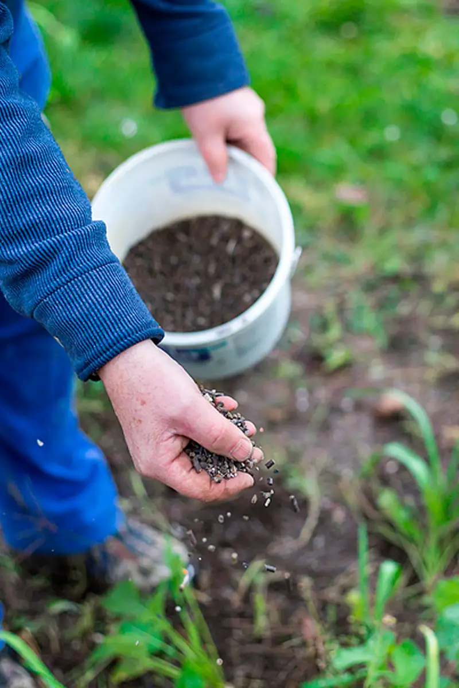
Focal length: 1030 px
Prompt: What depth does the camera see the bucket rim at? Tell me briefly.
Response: 110 centimeters.

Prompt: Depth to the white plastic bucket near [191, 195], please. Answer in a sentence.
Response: I'd say 125 centimeters.

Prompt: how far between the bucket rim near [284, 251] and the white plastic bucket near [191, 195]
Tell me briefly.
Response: roughly 19 centimeters

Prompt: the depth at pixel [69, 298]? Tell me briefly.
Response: About 83 centimeters.

